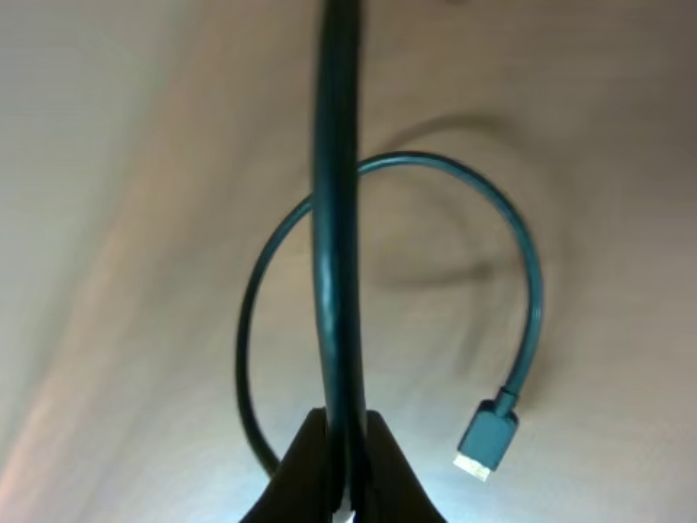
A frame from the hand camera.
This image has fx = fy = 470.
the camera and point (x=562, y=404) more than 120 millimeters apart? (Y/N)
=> Y
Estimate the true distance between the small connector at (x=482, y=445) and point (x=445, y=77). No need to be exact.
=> About 160 millimeters
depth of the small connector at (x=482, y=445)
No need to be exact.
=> About 192 millimeters
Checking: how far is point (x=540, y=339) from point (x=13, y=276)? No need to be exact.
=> About 325 millimeters
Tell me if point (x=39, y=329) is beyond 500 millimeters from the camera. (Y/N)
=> N
